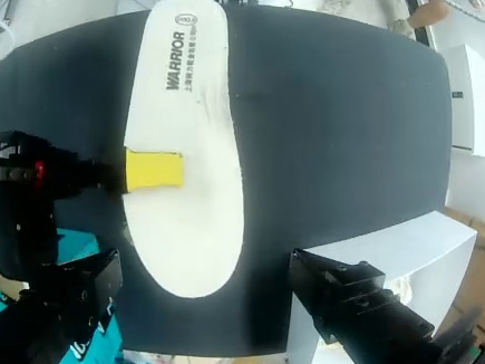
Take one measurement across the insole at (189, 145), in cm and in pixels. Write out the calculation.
Real size ≈ 7.8 cm
Edge pixels: (124, 145), (236, 145)
Apparent size = 236 - 124 = 112 px
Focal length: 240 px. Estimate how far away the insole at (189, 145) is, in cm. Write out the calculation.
Distance from the camera = focal length * real size / apparent size = 240 * 7.8 / 112 = 16.7 cm
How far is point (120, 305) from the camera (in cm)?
38.9
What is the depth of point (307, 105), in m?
0.316
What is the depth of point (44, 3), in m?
0.906
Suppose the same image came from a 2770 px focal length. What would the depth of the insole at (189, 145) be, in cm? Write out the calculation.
Distance from the camera = focal length * real size / apparent size = 2770 * 7.8 / 112 = 192.9 cm
